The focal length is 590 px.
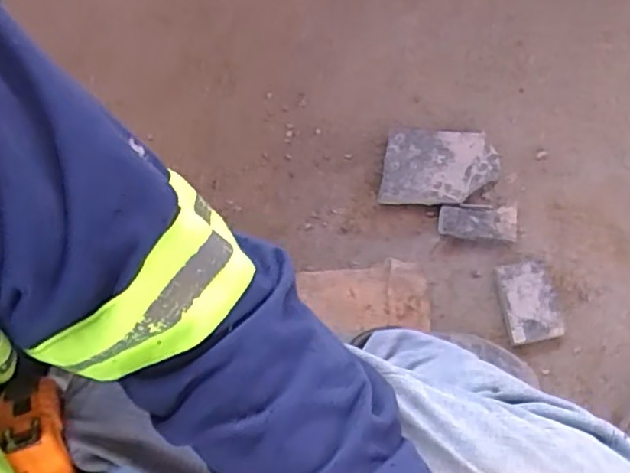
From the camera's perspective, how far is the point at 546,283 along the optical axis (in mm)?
824

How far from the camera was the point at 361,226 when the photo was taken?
0.872 meters

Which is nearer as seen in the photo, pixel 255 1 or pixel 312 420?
pixel 312 420

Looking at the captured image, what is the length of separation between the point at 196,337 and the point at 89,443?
110 mm

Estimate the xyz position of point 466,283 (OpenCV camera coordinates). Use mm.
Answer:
(226, 69, 852)

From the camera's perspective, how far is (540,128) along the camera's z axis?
890 millimetres

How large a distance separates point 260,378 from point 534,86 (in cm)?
78.4

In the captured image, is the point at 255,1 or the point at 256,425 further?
the point at 255,1

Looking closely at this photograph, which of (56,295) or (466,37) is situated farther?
(466,37)

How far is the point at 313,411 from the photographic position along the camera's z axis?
28.9 centimetres

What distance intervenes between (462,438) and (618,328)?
59.6 centimetres

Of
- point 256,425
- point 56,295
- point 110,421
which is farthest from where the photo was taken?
point 110,421

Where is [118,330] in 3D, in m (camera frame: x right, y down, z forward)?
(-0.082, 0.040, 0.274)

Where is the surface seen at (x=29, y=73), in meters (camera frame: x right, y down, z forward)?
(-0.101, -0.059, 0.235)

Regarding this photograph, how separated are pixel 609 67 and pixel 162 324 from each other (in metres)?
0.903

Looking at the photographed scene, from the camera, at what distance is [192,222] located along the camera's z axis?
28.0cm

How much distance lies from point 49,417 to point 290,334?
0.140 meters

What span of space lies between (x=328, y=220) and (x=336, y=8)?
0.368 meters

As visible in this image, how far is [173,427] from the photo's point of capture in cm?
30.6

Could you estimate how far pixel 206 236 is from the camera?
11.06 inches

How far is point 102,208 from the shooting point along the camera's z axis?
25.0cm

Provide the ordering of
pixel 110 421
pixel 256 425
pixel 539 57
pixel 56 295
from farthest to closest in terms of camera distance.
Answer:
pixel 539 57 → pixel 110 421 → pixel 256 425 → pixel 56 295

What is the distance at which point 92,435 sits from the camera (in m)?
0.348
